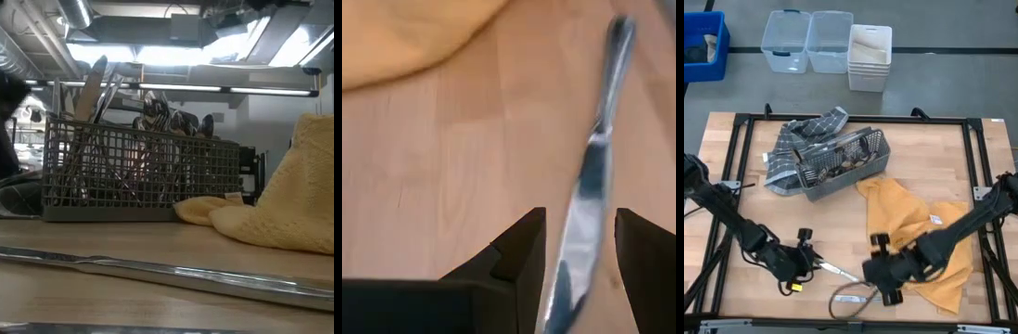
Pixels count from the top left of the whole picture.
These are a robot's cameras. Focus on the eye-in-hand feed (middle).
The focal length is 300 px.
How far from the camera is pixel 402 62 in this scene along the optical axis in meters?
0.23

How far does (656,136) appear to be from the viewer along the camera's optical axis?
0.564 feet

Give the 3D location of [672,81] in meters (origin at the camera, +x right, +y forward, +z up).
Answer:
(0.109, 0.188, 0.057)

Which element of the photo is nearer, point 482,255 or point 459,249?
point 482,255

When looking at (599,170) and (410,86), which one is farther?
(410,86)

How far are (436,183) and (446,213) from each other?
0.02 meters

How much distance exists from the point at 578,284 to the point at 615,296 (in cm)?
1.9

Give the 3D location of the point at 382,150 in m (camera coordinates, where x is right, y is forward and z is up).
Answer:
(-0.083, 0.210, 0.011)

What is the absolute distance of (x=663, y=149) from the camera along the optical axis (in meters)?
0.17

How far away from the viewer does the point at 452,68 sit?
0.23 metres

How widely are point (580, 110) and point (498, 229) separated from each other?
92mm

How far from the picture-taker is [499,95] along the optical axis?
212 millimetres

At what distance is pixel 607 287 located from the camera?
140 mm

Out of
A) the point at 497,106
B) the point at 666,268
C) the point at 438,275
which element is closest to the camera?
the point at 666,268

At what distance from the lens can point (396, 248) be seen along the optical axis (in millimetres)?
174

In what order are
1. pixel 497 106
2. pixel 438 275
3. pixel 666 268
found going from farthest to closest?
pixel 497 106
pixel 438 275
pixel 666 268

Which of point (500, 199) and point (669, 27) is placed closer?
point (500, 199)

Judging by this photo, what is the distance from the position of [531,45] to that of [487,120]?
2.90 inches

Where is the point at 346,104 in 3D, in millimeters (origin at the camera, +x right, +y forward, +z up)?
(-119, 238, 47)

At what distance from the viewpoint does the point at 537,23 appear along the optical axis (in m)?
0.24

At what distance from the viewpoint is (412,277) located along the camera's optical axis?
0.16 meters

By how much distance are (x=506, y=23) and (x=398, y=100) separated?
0.11 metres

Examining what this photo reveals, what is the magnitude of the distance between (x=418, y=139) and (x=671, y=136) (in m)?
0.16
